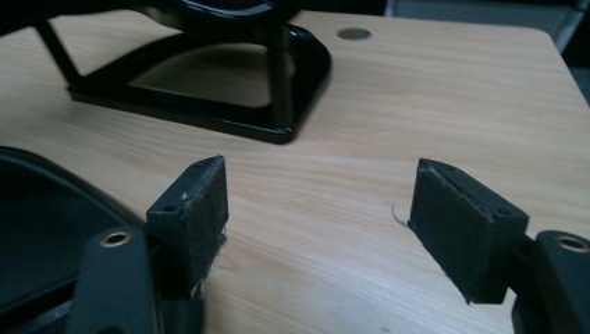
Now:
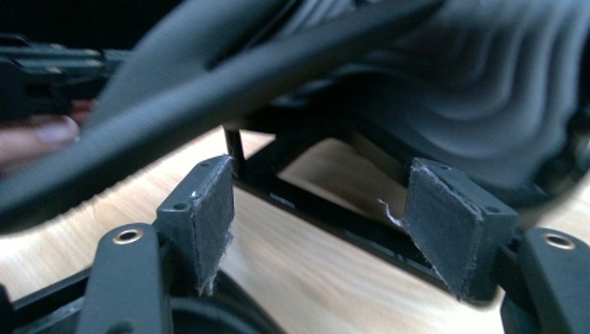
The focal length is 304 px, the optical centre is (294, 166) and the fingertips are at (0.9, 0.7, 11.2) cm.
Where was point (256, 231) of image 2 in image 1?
[92, 129]
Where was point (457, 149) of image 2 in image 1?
out of view
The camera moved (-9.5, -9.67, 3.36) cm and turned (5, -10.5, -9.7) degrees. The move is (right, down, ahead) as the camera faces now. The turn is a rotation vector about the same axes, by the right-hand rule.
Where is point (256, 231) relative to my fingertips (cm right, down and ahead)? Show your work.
In image 1: (92, 129)
Lens distortion: small
With the camera's turn undone = (92, 129) rotated by (-5, 10.5, 9.7) degrees = (171, 132)
Disparity in y = 132 - 231 = -99 px
Pixels from centre = 132 - 166 = -34 px
Depth = (focal length * move down - pixels from centre * move ahead) / disparity = (304 * (-9.67) - (-34) * 3.36) / (-99) = (-2939.68 - (-114.24)) / (-99) = -2825.44 / (-99) = 28.5 cm
Right of the camera = (x - centre x) * depth / focal length = (256 - 294) * 28.5 / 304 = -3.6 cm
Down from the camera = (y - centre y) * depth / focal length = (231 - 166) * 28.5 / 304 = 6.1 cm
From the fingertips = (right, down, depth) - fingertips = (-3.6, 6.1, 28.5) - (0.9, 0.7, 11.2) = (-4.5, 5.4, 17.3) cm
Would closing now pinch that exact spot? no
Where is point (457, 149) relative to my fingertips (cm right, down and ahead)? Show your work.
In image 1: out of view, so can't triangulate
Depth by eye ≈ 18.8 cm
Right of the camera = (x - centre x) * depth / focal length = (457 - 294) * 18.8 / 304 = 10.1 cm
Down from the camera = (y - centre y) * depth / focal length = (149 - 166) * 18.8 / 304 = -1.1 cm
From the fingertips = (right, down, depth) - fingertips = (10.1, -1.1, 18.8) - (0.9, 0.7, 11.2) = (9.2, -1.8, 7.6) cm
Would closing now pinch that exact spot? no
